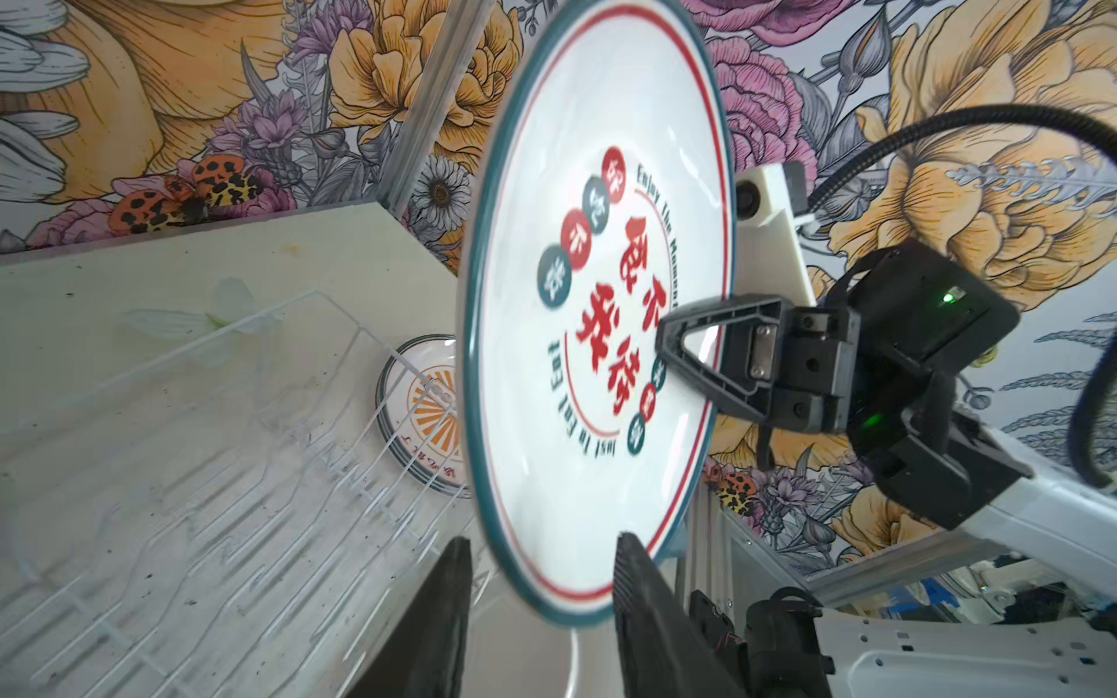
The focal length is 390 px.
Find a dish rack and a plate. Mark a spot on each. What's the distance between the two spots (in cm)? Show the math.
Dish rack: at (223, 529), depth ≈ 29.6 cm
Plate: at (428, 440), depth ≈ 41.8 cm
Difference in the image plane ≈ 12.3 cm
Depth difference = 41.8 - 29.6 = 12.2 cm
Distance = √(difference in the image plane² + depth difference²) = √(12.3² + 12.2²) = 17.3 cm
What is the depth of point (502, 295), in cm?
9.8
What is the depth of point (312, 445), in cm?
36.8
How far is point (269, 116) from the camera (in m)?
0.450
